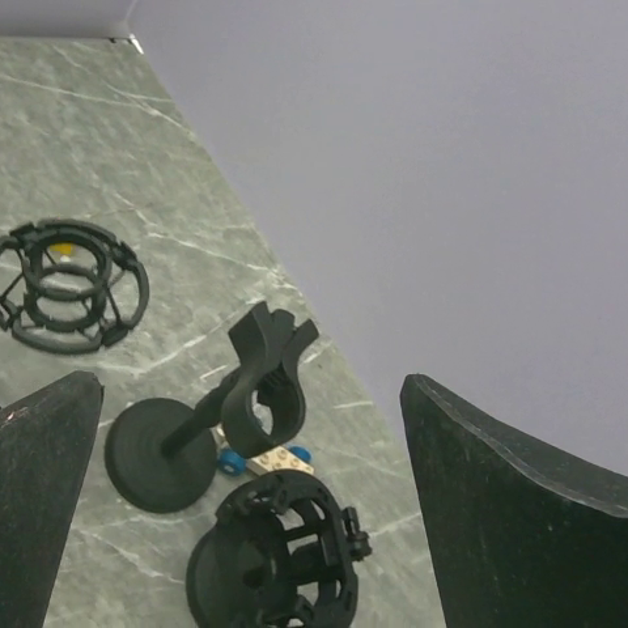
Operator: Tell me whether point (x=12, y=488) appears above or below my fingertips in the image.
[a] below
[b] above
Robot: [a] below
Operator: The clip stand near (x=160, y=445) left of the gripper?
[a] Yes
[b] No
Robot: [a] Yes
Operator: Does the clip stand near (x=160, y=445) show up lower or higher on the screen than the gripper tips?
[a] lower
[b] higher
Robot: [a] lower
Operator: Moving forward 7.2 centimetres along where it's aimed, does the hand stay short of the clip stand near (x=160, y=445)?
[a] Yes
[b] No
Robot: [a] Yes
